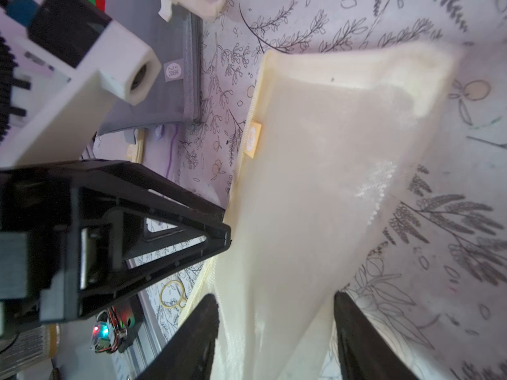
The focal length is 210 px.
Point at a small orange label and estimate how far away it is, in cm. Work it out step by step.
Pixel: (255, 127)
Edges: (248, 154), (256, 122)
Size in pixels = √((256 − 248)² + (154 − 122)²) = 33 px
Physical size ≈ 2.3 cm
Depth = focal length × physical size ÷ size in pixels = 210 × 2.3 ÷ 33 = 14.6 cm
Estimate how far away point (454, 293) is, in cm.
9.2
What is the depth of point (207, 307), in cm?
8.4
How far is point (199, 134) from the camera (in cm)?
20.8
